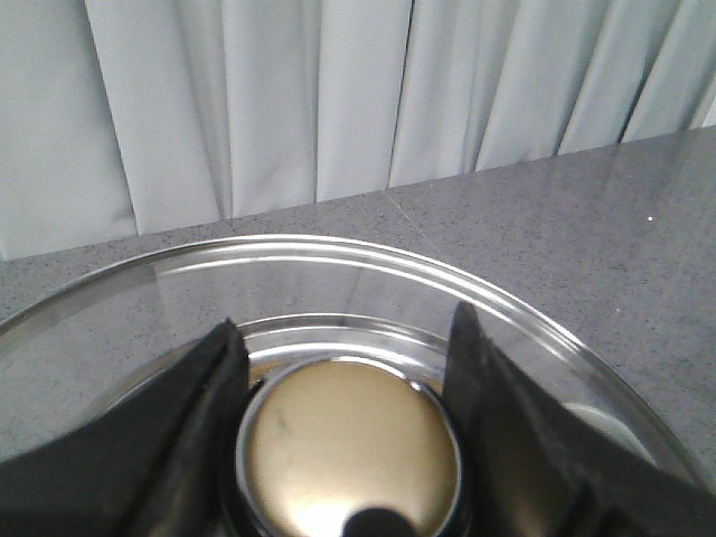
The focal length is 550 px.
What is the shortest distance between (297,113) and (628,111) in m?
0.496

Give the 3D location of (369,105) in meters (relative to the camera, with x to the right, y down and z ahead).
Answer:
(0.011, -0.145, 0.577)

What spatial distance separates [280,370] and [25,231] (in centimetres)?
48.4

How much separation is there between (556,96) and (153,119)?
0.482m

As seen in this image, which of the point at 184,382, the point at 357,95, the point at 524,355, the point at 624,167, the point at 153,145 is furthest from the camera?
the point at 624,167

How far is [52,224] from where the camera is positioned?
0.504 meters

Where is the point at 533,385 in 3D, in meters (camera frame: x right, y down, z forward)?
(0.030, 0.024, 0.094)

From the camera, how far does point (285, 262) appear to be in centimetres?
21.2

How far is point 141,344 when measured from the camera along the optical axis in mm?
407

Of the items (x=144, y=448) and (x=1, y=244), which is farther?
(x=1, y=244)

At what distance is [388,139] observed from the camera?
616 millimetres

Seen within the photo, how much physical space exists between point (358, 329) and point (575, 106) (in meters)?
0.615

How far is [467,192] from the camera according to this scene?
26.17 inches

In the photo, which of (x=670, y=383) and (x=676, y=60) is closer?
(x=670, y=383)

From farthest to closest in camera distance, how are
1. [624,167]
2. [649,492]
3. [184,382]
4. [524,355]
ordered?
[624,167], [524,355], [184,382], [649,492]

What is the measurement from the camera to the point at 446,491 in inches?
3.58

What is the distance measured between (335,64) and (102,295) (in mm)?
413

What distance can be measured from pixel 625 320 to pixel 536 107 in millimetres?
307

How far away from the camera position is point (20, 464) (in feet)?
0.218

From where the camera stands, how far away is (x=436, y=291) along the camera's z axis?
0.674 feet

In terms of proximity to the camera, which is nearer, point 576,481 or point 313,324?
point 576,481

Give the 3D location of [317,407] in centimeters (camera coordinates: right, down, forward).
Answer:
(-0.8, 3.0, 9.9)

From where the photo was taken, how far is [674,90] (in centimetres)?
78.7
